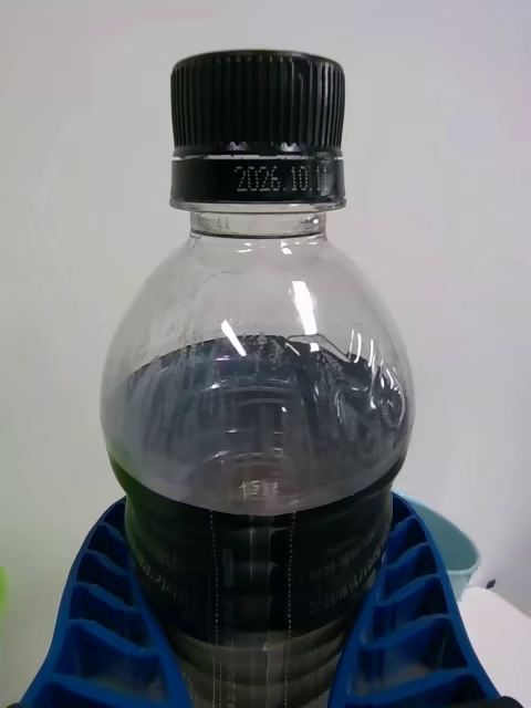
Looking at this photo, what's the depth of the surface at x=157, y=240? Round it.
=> Approx. 0.34 m
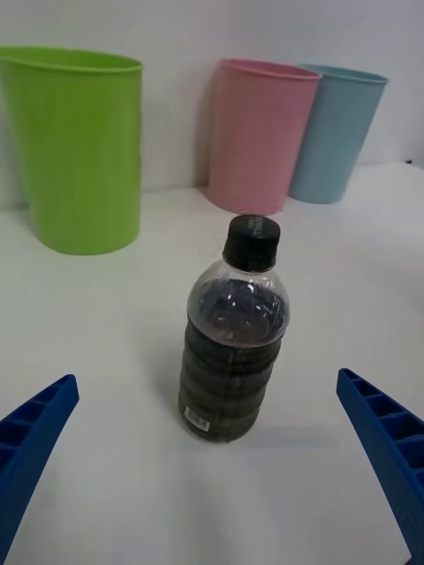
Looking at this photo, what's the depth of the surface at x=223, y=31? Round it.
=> Approx. 0.54 m
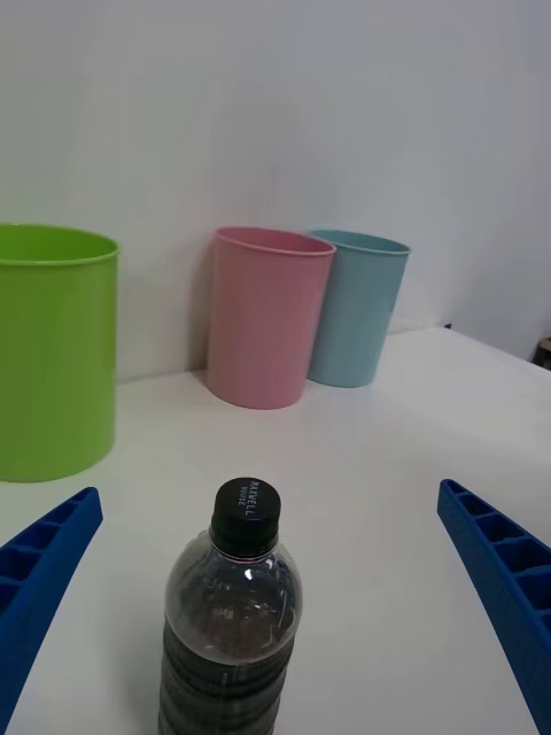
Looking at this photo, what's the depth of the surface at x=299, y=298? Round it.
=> Approx. 0.57 m
